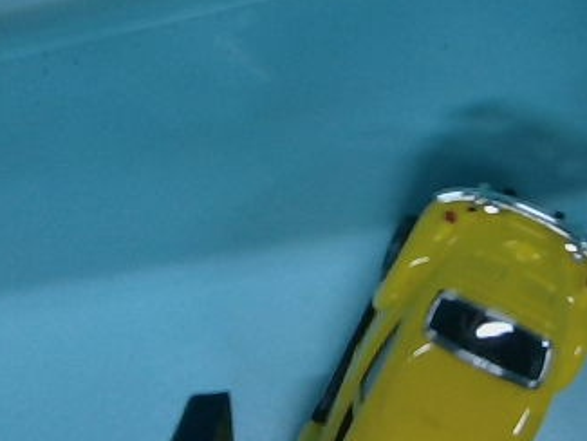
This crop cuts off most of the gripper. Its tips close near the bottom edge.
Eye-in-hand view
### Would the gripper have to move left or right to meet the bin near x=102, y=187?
Going by the photo, left.

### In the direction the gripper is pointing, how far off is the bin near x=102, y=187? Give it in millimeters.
58 mm or so.

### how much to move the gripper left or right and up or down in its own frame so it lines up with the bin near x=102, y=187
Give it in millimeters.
You'd move 78 mm left and 35 mm up.

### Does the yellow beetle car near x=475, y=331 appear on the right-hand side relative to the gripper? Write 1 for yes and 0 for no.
1

